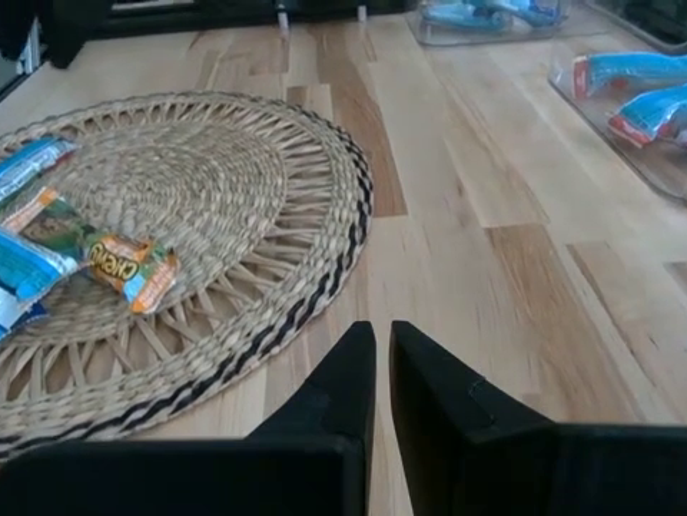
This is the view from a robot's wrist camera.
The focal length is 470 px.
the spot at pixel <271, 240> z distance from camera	29.7 cm
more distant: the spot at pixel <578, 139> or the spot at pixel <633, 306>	The spot at pixel <578, 139>
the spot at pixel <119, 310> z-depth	25.7 cm
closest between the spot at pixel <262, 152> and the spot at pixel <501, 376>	The spot at pixel <501, 376>
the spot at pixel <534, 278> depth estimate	26.5 cm
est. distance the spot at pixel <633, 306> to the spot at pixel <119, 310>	28.0 cm
